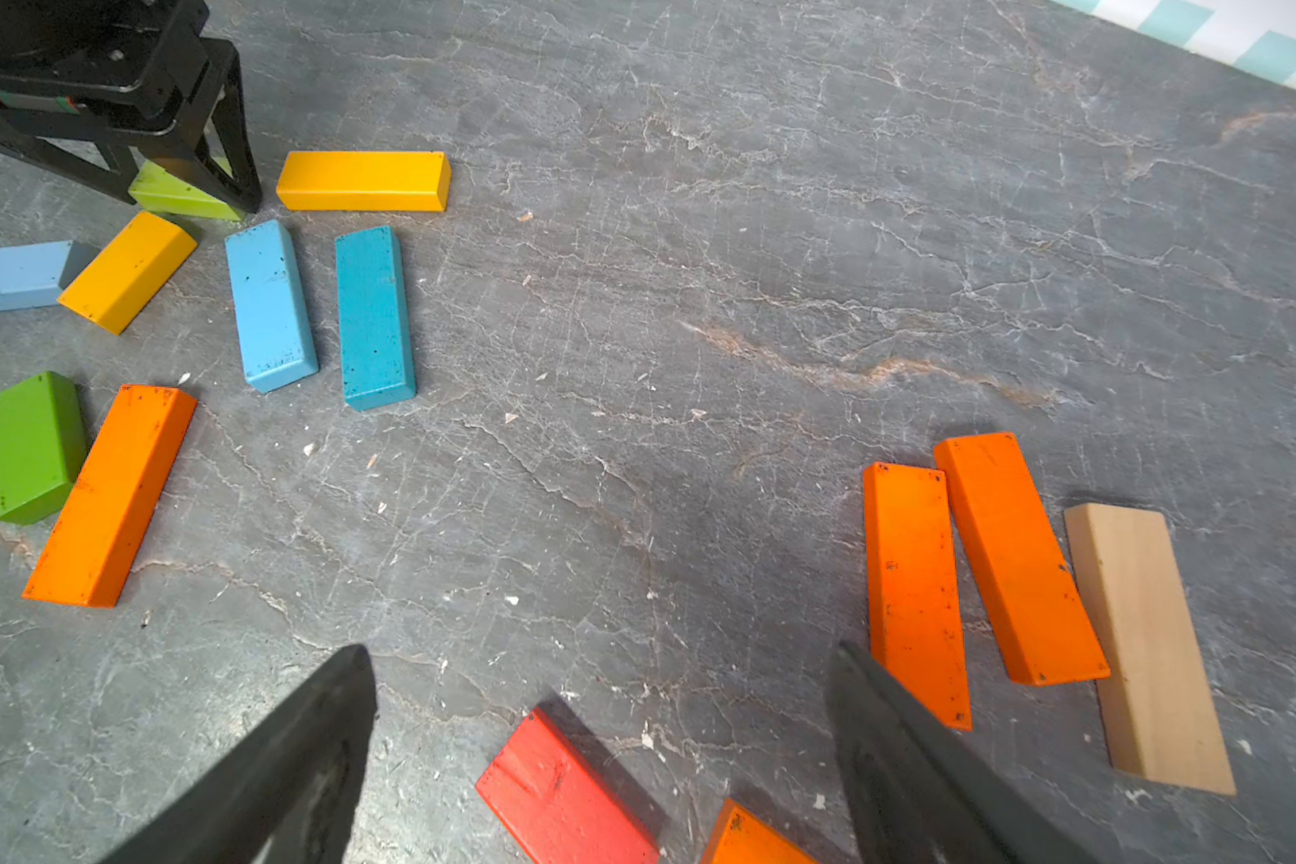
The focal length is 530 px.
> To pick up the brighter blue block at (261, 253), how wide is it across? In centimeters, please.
around 3.4 cm
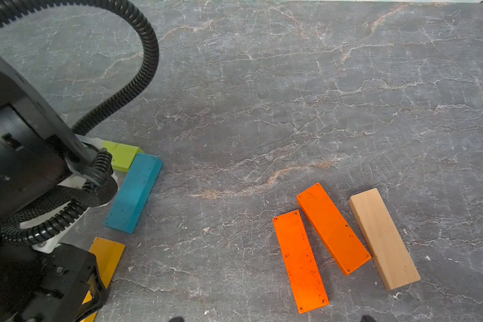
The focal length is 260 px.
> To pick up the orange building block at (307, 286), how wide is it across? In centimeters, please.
around 2.9 cm
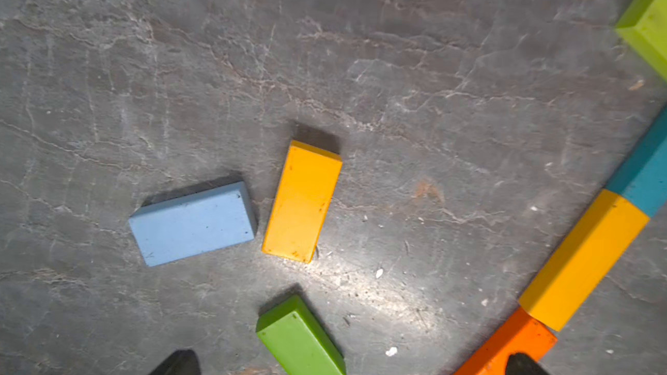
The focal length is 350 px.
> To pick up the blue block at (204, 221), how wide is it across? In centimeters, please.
around 3.0 cm
